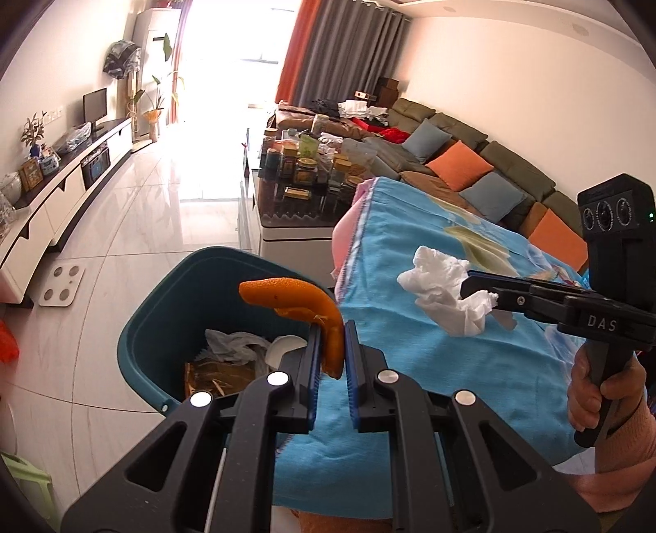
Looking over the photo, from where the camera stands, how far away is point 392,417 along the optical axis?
0.205ft

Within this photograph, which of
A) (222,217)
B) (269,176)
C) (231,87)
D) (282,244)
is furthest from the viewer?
(231,87)

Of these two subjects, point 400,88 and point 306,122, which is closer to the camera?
point 306,122

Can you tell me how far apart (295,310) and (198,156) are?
2.491m

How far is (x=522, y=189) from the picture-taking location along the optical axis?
1402 mm

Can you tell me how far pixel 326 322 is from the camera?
10.7cm

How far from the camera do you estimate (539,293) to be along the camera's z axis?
0.412 ft

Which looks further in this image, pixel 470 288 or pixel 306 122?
pixel 306 122

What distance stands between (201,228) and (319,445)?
4.656ft

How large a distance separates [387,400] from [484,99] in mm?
2767

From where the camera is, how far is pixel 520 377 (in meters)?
0.170

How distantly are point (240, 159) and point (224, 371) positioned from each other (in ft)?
7.410

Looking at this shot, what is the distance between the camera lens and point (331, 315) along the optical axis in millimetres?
108

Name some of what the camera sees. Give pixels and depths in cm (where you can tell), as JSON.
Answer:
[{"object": "towel", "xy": [411, 369]}, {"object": "white TV cabinet", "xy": [62, 197]}, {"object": "long sofa", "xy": [509, 165], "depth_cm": 150.6}, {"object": "coffee table", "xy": [295, 229], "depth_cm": 83.3}, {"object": "teal trash bin", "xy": [163, 327]}, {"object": "curled orange peel", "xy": [303, 303], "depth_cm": 10.6}]

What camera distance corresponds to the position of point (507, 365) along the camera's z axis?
0.584 ft

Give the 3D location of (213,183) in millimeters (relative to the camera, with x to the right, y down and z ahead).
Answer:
(-889, -613, 1693)

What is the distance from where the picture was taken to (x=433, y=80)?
2.275 m

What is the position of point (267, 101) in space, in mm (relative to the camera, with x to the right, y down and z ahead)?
(-908, -2335, 2985)
